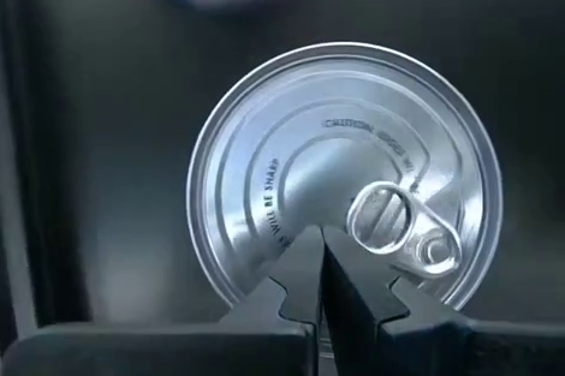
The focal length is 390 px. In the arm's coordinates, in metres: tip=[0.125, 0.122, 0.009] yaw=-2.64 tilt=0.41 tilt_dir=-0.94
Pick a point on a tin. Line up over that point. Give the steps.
Tin: at (345, 175)
Going straight down, the gripper lands at: (322, 238)
Error right in the image ≈ 0.006 m
Error up in the image ≈ 0.019 m
Image right, in the arm's axes = (cos(yaw), sin(yaw)) = (cos(-2.64), sin(-2.64)) = (-0.877, -0.481)
Image up, in the arm's axes = (-sin(yaw), cos(yaw)) = (0.481, -0.877)
Move = error right × image right + error up × image up = 0.006 × (-0.877, -0.481) + 0.019 × (0.481, -0.877) = (0.004, -0.020) m
New position = tip + move = (0.125, 0.122) + (0.004, -0.020) = (0.129, 0.102) m
Distance to move = √(0.004² + (-0.020)²) = 0.02040 m
Already lined up (within 0.02 m)? 0.02040 ≥ 0.02, so no
